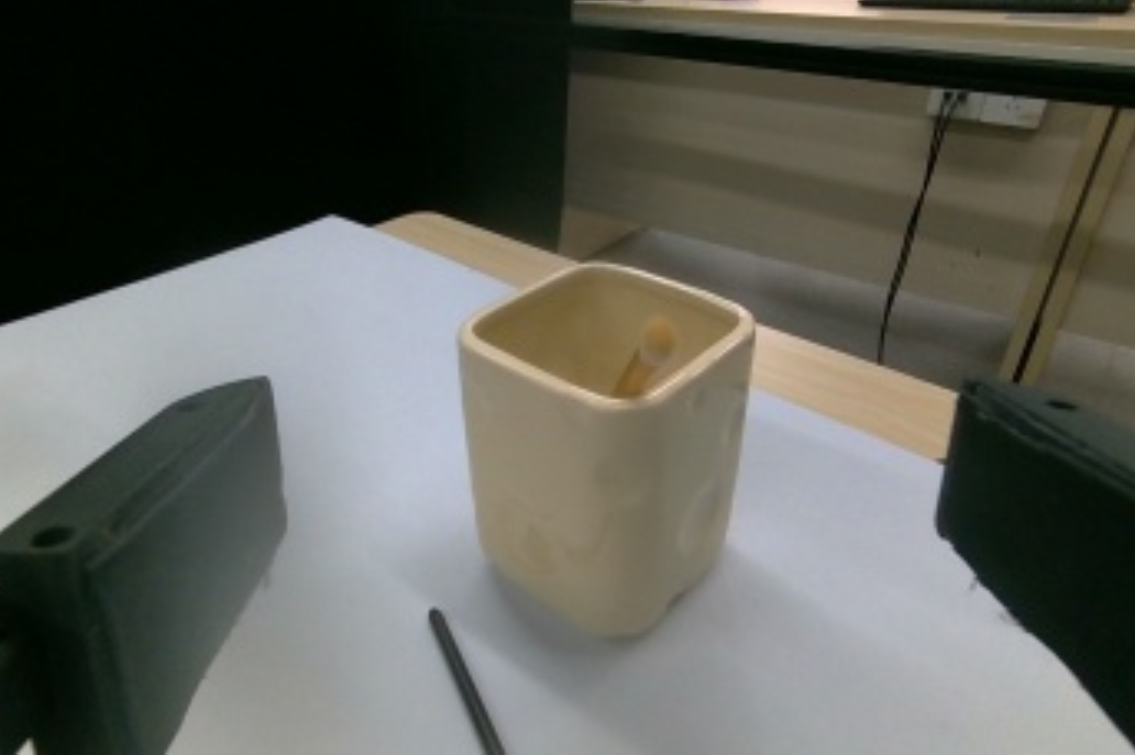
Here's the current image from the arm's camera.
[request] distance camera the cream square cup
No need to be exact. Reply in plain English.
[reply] The cream square cup sits about 8 in away.
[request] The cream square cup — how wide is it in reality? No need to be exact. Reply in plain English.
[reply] roughly 4 in
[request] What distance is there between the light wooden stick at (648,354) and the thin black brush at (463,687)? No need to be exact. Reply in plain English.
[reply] About 6 in, straight-line.
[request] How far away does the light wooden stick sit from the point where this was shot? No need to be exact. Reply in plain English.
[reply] 7 in from the camera.
